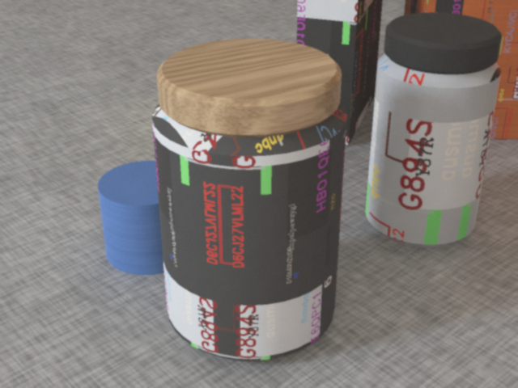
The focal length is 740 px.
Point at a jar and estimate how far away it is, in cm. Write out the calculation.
Position in the image: (431, 127)
Edge pixels: (409, 245), (448, 13)
Span in pixels = sqrt((448 - 409)^2 + (245 - 13)^2) = 235 px
Physical span ≈ 12.2 cm
Distance from the camera = focal length * physical span / span in pixels = 740 * 12.2 / 235 = 38.4 cm
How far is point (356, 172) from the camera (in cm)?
47.3
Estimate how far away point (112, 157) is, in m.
0.492
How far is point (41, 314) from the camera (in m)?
0.349
